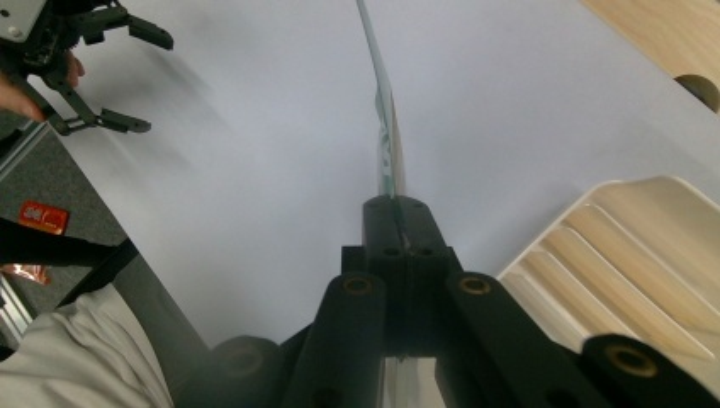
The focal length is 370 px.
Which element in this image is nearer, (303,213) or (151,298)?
(303,213)

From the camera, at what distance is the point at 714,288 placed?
285mm

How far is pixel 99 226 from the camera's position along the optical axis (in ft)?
3.898

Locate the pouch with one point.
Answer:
(386, 128)

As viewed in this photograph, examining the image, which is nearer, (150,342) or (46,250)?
(150,342)

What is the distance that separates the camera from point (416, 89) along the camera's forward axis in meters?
0.366

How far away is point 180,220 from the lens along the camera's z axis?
1.301ft

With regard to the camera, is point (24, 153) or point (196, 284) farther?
point (24, 153)

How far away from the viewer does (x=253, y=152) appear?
388mm

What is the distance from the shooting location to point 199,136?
0.401 metres

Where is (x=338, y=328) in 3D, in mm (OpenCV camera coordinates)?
(-3, 21, 62)

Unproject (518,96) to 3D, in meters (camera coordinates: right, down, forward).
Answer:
(0.151, -0.102, 0.349)

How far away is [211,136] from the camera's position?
39.9 centimetres

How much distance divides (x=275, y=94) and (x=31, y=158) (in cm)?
134.0

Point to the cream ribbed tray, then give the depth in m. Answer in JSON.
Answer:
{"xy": [630, 255], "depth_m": 0.283}

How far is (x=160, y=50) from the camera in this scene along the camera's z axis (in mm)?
420

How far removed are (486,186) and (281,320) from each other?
23.8 cm

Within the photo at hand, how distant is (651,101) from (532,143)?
0.360ft

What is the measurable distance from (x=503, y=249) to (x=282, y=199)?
21.9 centimetres
